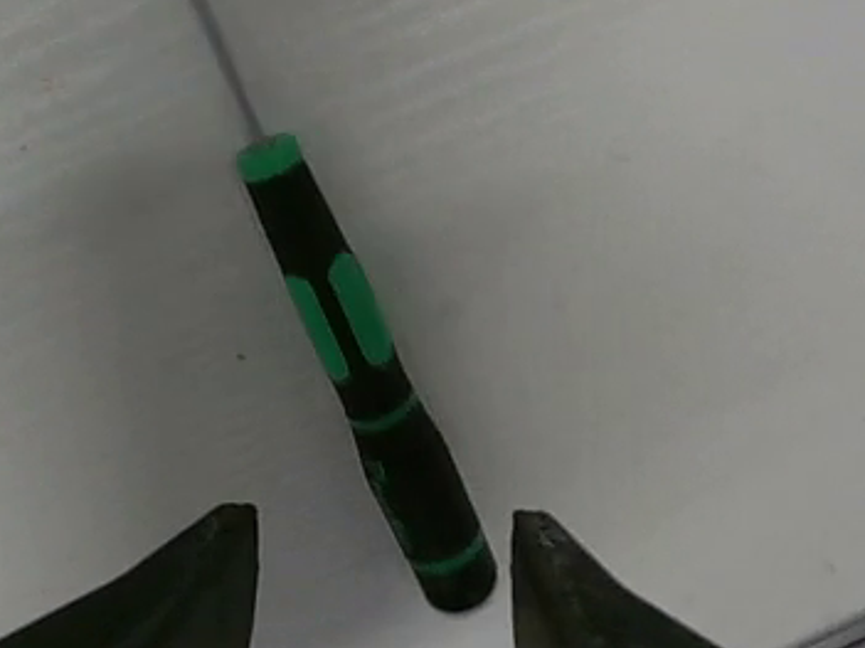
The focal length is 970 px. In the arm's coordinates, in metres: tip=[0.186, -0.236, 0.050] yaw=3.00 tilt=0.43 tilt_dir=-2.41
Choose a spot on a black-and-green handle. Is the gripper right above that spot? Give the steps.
Black-and-green handle: pixel (410, 461)
Going straight down, the gripper lands at: (340, 433)
Gap right in the image ≈ 0.011 m
Gap up in the image ≈ -0.005 m
Image right, in the arm's axes = (cos(yaw), sin(yaw)) = (cos(3.00), sin(3.00)) = (-0.990, 0.141)
Image up, in the arm's axes = (-sin(yaw), cos(yaw)) = (-0.141, -0.990)
Move = gap right · image right + gap up · image up = 0.011 · (-0.990, 0.141) + (-0.005) · (-0.141, -0.990) = (-0.010, 0.007) m
Goal = tip + move = (0.186, -0.236) + (-0.010, 0.007) = (0.176, -0.229) m
Length of the move = √((-0.010)² + 0.007²) = 0.012 m
Lined up (within 0.02 m)? 0.012 < 0.02, so yes
